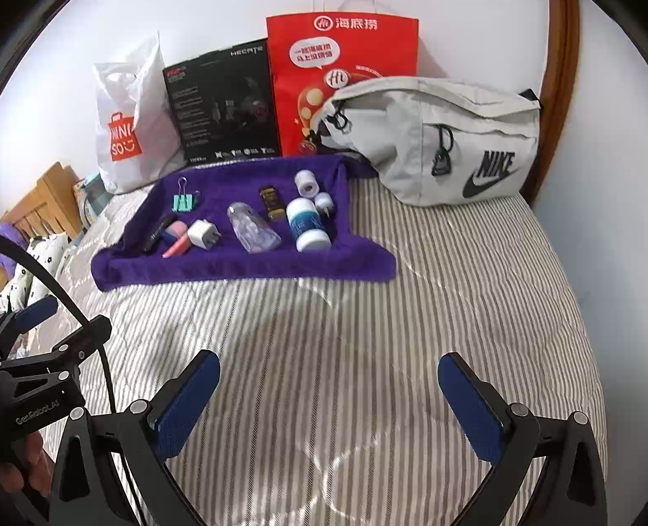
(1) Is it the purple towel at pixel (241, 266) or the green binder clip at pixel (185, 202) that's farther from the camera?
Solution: the green binder clip
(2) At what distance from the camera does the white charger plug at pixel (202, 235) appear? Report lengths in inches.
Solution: 11.3 inches
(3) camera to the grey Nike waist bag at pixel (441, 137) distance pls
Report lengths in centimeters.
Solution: 26.1 centimeters
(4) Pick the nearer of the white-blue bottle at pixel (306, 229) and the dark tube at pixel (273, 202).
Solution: the white-blue bottle
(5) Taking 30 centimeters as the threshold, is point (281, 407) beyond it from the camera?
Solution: no
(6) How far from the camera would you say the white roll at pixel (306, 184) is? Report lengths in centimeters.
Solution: 34.1 centimeters
